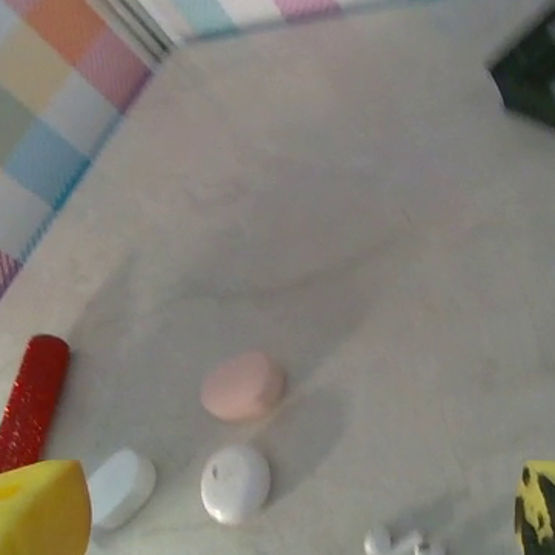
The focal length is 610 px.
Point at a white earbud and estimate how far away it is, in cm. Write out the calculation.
Position in the image: (383, 551)
Endpoints: (365, 545), (415, 545)
Size in the image = 415 - 365 = 50 px
Physical size ≈ 2.7 cm
Depth = focal length × physical size / size in the image = 610 × 2.7 / 50 = 32.9 cm
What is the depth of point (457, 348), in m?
0.37
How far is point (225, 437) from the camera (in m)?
0.43
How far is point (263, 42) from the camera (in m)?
0.73
